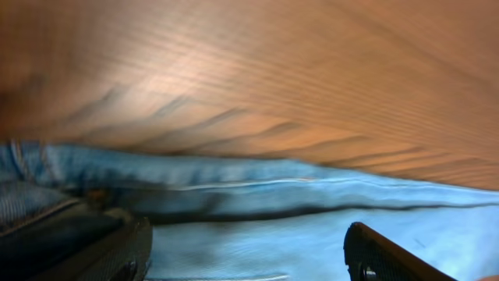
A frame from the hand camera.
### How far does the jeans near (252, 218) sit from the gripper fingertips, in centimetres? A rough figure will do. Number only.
9

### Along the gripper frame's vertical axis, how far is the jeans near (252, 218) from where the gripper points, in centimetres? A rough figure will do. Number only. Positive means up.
-6

